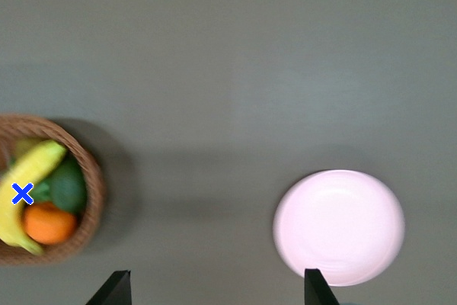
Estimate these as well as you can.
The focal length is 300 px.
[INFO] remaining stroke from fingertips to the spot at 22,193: 28.2 centimeters.
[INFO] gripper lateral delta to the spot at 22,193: 31.2 centimeters left.
